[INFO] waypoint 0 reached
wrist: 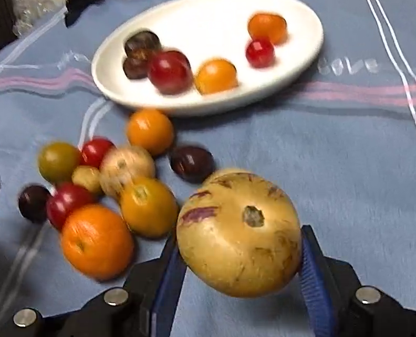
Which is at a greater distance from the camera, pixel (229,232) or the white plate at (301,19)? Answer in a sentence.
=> It's the white plate at (301,19).
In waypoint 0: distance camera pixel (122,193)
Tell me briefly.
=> About 8.8 inches from the camera.
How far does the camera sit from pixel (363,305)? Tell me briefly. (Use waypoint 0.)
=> Looks like 2.7 inches.
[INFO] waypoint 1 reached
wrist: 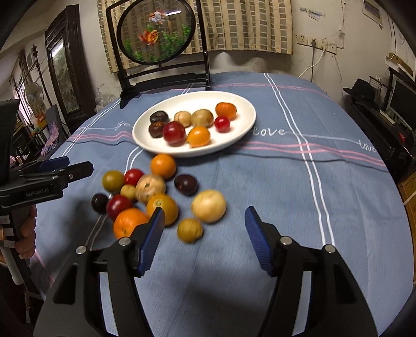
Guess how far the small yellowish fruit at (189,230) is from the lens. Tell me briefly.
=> Roughly 6.2 inches.
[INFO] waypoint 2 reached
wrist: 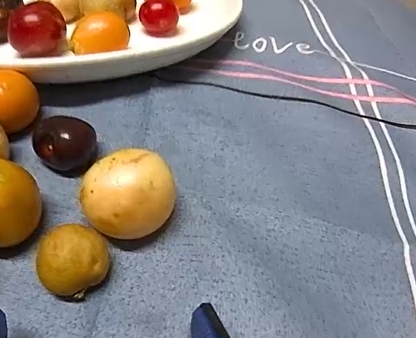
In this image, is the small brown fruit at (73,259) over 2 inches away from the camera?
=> yep
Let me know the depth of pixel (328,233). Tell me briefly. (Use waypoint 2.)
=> Approximately 6.6 inches.
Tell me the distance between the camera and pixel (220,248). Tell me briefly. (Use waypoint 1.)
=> Depth: 6.2 inches.
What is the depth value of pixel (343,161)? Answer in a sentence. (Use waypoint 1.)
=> The camera is 7.8 inches from pixel (343,161).
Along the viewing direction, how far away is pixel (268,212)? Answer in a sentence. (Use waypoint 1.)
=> I'd say 7.0 inches.
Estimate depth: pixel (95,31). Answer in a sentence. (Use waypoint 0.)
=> That's 18.7 inches.
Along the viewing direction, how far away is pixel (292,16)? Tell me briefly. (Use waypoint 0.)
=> Roughly 13.7 inches.
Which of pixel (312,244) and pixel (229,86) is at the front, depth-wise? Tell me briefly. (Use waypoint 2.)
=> pixel (312,244)
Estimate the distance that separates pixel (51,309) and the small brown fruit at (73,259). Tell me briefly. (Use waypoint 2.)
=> About 1.0 inches apart.
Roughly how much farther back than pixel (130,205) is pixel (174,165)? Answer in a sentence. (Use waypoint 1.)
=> The gap is 1.9 inches.
